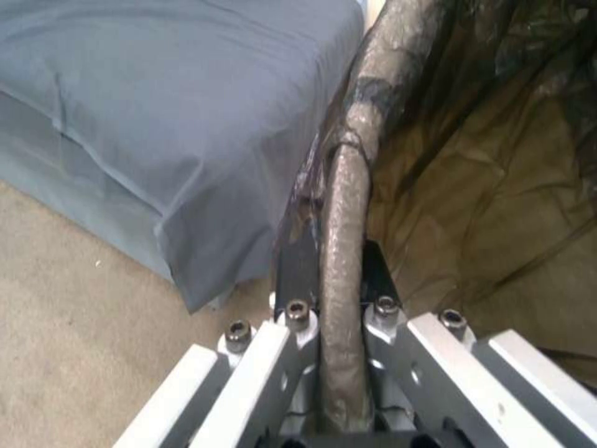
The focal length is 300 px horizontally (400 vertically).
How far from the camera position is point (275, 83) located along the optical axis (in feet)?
1.619

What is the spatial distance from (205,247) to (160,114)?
0.143 meters

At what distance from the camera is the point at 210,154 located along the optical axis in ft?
1.212

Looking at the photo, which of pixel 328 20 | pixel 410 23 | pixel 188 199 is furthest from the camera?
pixel 328 20

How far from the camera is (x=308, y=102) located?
0.537 metres

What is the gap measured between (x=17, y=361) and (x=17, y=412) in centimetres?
7.3

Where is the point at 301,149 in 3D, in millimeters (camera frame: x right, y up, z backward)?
(9, 102, -533)

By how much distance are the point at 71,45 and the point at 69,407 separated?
43.1 cm

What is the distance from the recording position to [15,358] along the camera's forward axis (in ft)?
1.629

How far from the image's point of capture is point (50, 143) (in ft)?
1.456

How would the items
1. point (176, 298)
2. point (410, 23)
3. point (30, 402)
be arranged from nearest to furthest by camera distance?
point (410, 23), point (30, 402), point (176, 298)

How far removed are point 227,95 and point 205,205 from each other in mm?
149

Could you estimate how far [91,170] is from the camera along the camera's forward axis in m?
0.411

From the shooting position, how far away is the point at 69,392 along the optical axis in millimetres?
476

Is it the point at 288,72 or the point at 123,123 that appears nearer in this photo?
the point at 123,123

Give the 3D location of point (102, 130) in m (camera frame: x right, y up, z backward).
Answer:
(-0.248, 0.093, -0.388)

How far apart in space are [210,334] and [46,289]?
0.321 metres

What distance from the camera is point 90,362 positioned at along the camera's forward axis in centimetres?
50.8

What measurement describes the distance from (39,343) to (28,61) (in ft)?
1.124

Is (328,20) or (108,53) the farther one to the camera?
(328,20)

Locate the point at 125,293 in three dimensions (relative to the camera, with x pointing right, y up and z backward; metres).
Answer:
(-0.331, -0.096, -0.590)

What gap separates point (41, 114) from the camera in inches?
16.68
